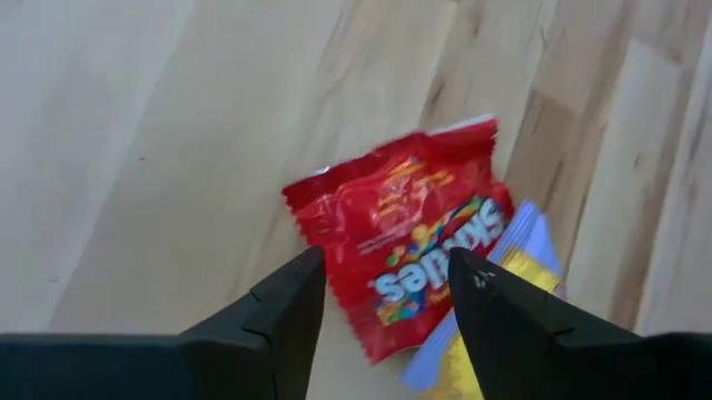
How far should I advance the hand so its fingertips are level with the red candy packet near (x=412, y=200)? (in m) Roughly 0.025 metres
